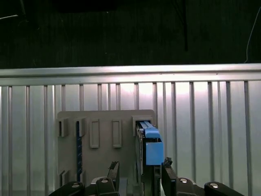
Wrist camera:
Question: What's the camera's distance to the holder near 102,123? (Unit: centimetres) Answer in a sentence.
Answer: That's 33.7 centimeters.

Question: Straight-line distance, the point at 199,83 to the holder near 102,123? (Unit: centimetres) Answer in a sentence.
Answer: I get 22.4 centimeters.

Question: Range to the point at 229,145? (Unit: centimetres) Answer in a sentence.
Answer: It's roughly 34.2 centimeters from the lens.

